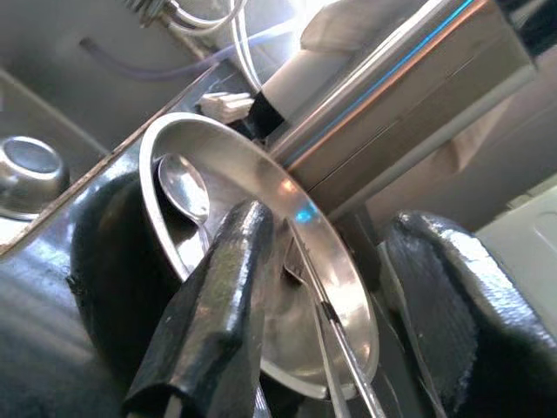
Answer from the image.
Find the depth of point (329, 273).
Approx. 284 millimetres.
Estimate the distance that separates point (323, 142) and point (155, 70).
Approx. 275 millimetres.
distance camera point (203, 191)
Approx. 207 millimetres.
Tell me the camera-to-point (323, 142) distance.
Approx. 331 millimetres.
